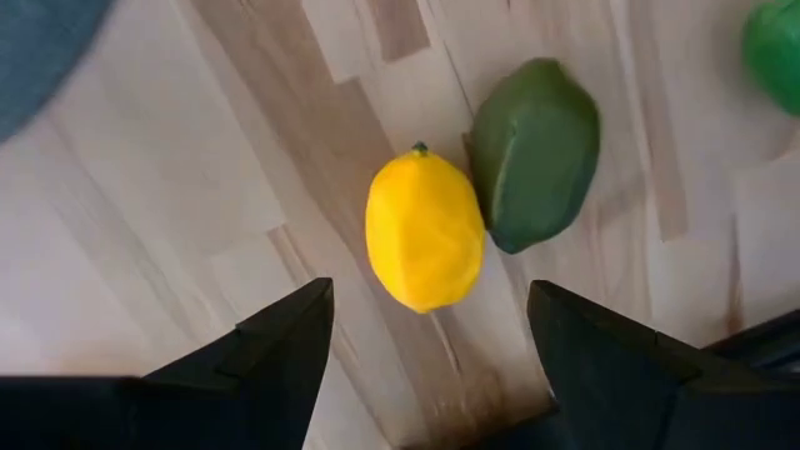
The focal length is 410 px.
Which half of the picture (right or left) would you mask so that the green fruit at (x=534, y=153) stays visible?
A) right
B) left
B

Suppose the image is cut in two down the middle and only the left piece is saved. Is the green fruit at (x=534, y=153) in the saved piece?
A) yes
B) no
B

